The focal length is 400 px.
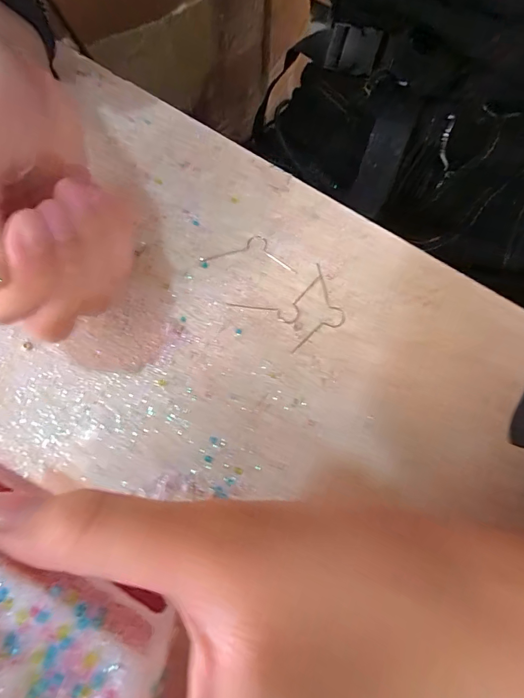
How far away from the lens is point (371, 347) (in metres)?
0.168

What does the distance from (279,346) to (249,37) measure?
1.406 ft

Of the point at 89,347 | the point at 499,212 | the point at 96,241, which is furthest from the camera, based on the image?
the point at 499,212

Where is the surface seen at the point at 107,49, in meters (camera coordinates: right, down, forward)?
(-0.137, -0.265, 0.341)

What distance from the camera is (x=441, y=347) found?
0.164 m

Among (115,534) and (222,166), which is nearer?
(115,534)

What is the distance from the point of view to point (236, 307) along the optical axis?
17.8 centimetres

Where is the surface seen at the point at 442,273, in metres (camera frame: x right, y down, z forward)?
(0.079, -0.033, 0.172)

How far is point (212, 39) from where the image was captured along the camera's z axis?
15.29 inches

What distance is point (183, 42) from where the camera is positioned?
371mm

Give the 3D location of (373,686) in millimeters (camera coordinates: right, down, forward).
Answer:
(23, 68, 82)

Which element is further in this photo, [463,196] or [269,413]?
[463,196]

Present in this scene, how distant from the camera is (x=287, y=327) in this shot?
0.566 feet

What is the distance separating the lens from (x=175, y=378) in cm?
16.8

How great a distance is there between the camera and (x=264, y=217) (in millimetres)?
194

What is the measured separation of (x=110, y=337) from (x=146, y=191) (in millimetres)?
84

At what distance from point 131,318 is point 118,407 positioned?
4.1 centimetres

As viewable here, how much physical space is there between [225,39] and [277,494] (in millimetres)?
455

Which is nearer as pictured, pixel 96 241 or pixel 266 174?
pixel 96 241

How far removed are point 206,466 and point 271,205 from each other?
0.128m

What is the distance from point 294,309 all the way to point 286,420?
0.163 ft

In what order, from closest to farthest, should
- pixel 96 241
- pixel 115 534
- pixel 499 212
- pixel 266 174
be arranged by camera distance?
pixel 115 534 < pixel 96 241 < pixel 266 174 < pixel 499 212

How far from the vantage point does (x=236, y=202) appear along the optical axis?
0.653 ft
